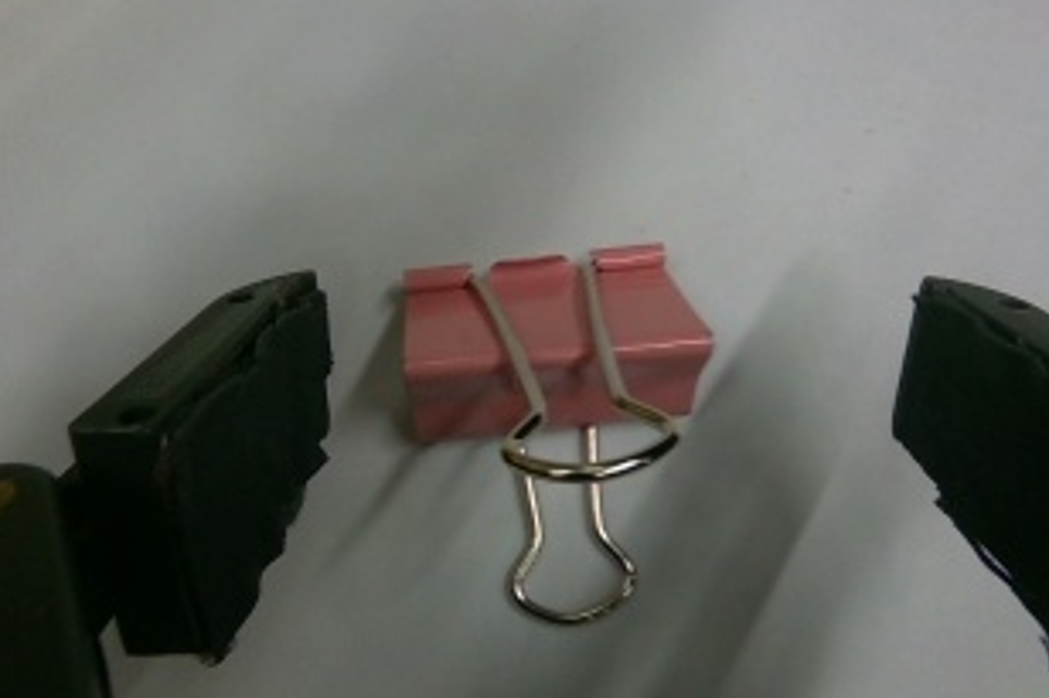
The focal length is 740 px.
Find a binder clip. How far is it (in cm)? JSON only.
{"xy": [546, 342], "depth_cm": 9.7}
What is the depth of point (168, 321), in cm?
11.7
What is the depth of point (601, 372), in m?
0.099
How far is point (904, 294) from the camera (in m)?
0.125
